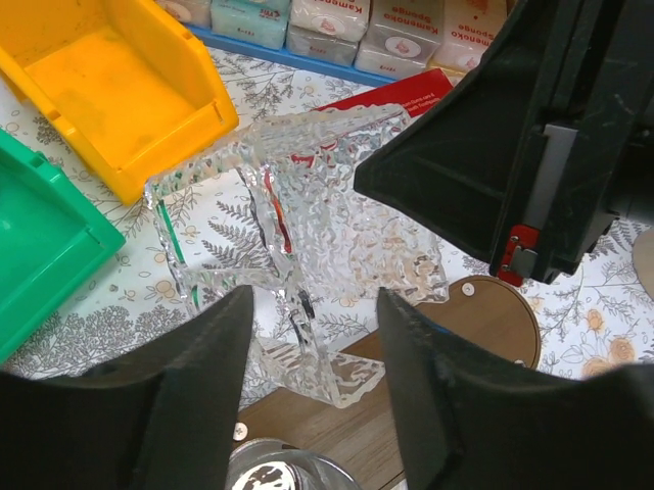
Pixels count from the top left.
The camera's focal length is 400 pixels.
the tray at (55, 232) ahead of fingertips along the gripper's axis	12 centimetres.
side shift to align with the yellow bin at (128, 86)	Left by 17 centimetres.
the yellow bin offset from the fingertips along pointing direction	26 centimetres.
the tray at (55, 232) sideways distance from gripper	Left by 20 centimetres.
